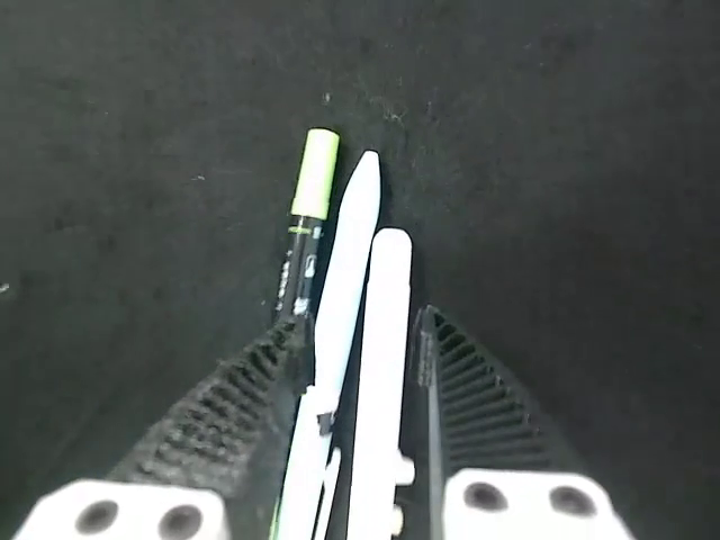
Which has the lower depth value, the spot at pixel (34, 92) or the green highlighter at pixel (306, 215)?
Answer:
The closer one is the green highlighter at pixel (306, 215).
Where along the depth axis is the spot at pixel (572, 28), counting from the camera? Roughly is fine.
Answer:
Its depth is about 14 cm.
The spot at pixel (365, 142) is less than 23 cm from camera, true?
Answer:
yes
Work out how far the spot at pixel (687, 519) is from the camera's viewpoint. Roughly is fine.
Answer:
Roughly 14 cm from the viewpoint.
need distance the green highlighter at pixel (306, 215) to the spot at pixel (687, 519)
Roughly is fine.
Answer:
It comes to 13 cm.
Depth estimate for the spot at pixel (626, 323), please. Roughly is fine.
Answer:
Estimated at 14 cm.
